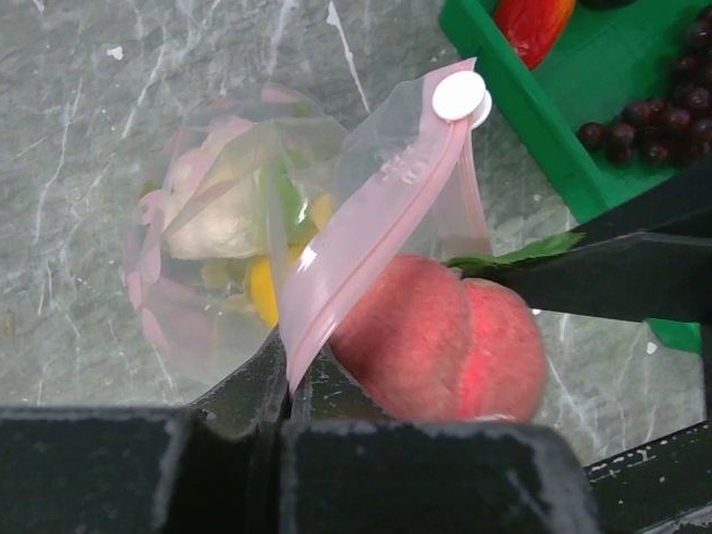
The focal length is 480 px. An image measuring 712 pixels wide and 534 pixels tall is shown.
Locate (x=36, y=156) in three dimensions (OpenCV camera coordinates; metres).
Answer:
(-0.246, -0.085, 0.349)

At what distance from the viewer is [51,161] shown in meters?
0.351

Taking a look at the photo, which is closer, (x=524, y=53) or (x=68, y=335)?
(x=68, y=335)

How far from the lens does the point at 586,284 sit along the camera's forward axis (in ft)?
0.515

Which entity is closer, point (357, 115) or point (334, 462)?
point (334, 462)

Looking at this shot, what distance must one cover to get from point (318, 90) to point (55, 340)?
28.3 centimetres

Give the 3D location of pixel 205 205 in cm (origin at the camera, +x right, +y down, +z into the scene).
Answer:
(-9.1, -3.7, 28.3)

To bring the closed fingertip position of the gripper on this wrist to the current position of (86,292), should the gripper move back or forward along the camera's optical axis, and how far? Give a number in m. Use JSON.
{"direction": "forward", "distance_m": 0.200}

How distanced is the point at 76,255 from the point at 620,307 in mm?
353

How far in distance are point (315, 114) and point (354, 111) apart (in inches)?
1.30

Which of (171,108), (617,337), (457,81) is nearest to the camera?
(457,81)

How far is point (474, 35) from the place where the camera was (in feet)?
1.205

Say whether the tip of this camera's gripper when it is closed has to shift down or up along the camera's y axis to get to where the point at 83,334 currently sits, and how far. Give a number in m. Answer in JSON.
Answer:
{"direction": "down", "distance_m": 0.032}

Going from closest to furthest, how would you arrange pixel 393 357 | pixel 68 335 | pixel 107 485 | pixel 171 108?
pixel 107 485
pixel 393 357
pixel 68 335
pixel 171 108

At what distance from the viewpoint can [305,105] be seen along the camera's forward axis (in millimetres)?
381

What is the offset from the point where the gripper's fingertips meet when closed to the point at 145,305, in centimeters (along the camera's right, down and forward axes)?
(-14.0, 1.0, 19.8)

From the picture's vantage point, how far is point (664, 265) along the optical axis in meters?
0.140

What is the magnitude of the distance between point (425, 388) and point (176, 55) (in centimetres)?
35.9

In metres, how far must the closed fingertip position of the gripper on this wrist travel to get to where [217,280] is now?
0.203

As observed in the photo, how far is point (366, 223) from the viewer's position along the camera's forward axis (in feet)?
0.362

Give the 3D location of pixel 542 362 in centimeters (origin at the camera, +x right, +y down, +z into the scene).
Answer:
(5.3, 2.7, 14.1)

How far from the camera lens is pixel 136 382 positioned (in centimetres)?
35.0

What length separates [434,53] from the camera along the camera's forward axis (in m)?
0.410

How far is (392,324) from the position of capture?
0.420ft

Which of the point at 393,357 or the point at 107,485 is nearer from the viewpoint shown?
the point at 107,485

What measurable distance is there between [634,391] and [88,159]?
48.1 cm

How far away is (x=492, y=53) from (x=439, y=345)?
0.304m
